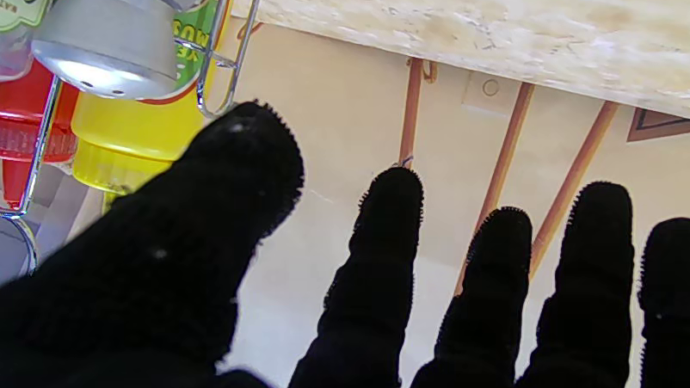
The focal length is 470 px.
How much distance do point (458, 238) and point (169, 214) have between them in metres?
0.345

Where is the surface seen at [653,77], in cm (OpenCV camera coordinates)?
(18.1, -6.8, 25.0)

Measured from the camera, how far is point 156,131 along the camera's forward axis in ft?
0.638

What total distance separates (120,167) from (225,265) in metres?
0.143

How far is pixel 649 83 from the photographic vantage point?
260 millimetres

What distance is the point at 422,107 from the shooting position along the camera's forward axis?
16.29 inches

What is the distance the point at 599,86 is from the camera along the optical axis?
0.993 feet

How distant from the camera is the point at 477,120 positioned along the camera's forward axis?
394 millimetres

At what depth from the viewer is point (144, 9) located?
5.69 inches

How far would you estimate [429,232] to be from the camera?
1.321 feet

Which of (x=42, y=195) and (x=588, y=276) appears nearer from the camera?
(x=588, y=276)

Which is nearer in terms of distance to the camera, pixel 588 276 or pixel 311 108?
pixel 588 276

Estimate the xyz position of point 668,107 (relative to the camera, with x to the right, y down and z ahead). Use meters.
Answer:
(0.223, -0.060, 0.293)

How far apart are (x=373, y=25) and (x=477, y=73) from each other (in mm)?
110

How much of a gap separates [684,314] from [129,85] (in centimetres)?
16.3

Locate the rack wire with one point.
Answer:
[250,15]

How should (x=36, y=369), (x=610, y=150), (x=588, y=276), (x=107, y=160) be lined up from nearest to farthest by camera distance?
1. (x=36, y=369)
2. (x=588, y=276)
3. (x=107, y=160)
4. (x=610, y=150)

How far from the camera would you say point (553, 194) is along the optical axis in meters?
0.362
